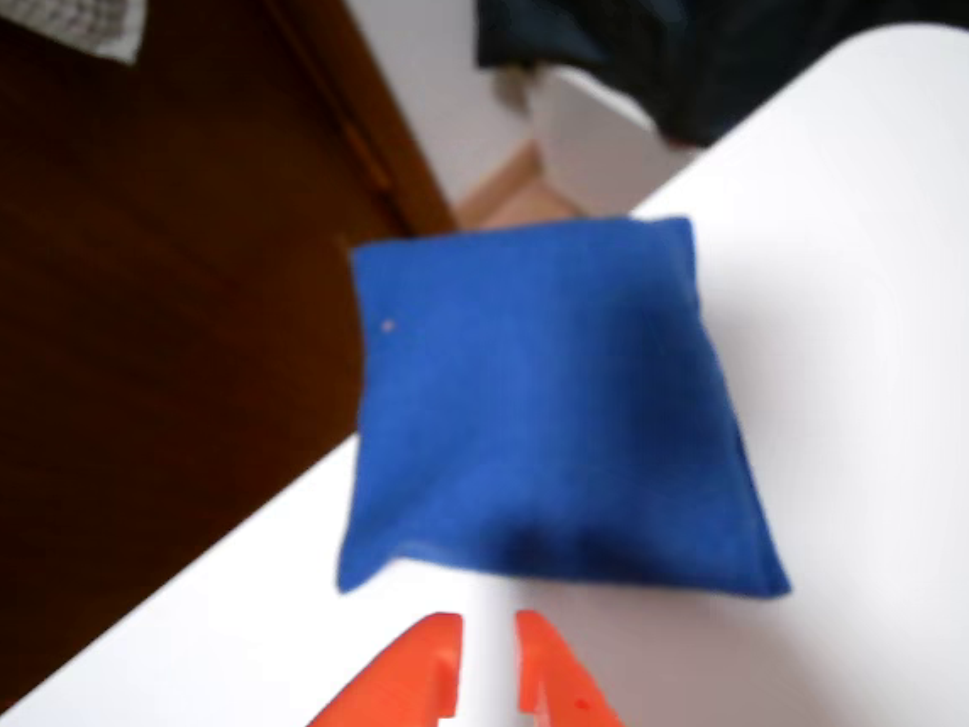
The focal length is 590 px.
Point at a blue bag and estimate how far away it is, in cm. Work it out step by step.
Pixel: (548, 405)
Edge pixels: (361, 403), (731, 407)
Span in the image = sqrt((731 - 361)^2 + (407 - 403)^2) = 370 px
True span ≈ 9.2 cm
Depth = focal length * true span / span in the image = 590 * 9.2 / 370 = 14.7 cm
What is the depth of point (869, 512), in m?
0.12
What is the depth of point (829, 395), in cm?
13.5
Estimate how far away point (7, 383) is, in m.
0.35
